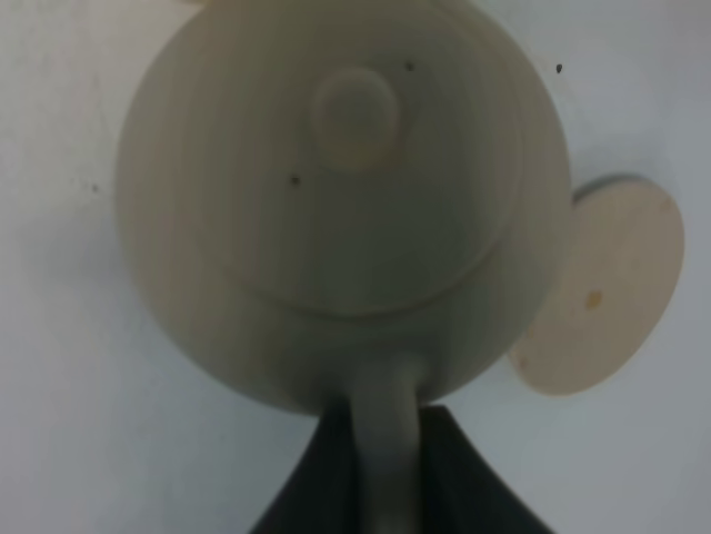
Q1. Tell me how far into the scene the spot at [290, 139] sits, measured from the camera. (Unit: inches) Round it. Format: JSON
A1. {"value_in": 8}

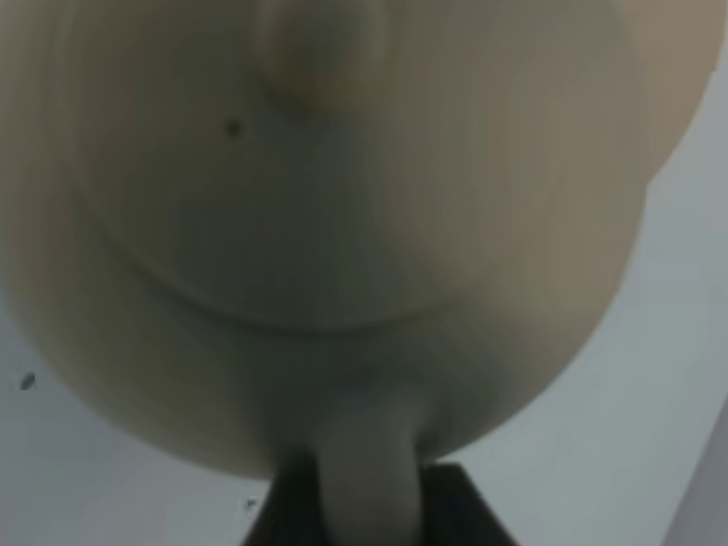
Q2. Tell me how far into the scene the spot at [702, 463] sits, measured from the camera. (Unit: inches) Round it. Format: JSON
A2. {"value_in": 20}

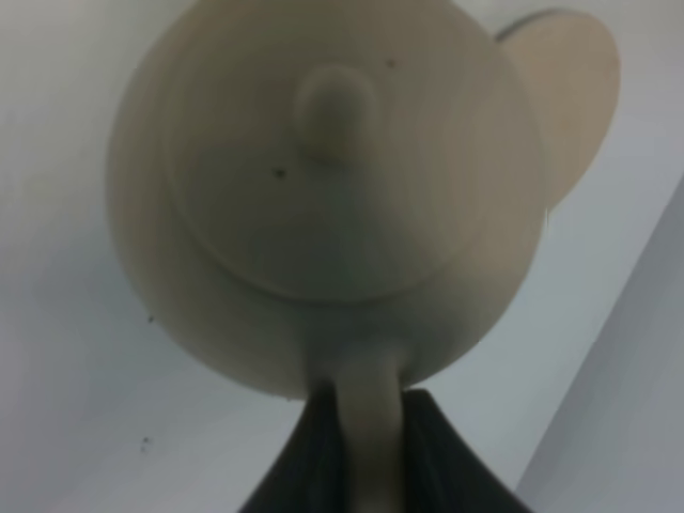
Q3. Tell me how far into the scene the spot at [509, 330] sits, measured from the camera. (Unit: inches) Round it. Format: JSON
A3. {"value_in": 15}

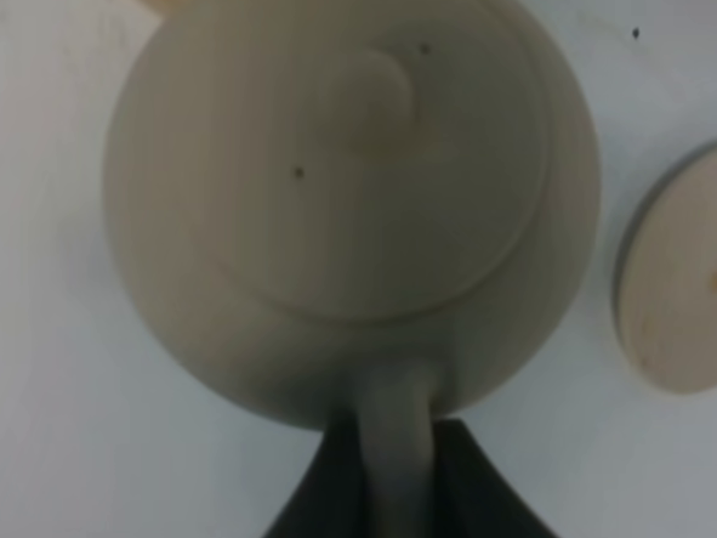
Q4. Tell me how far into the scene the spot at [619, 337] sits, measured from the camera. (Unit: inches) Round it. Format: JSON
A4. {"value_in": 12}

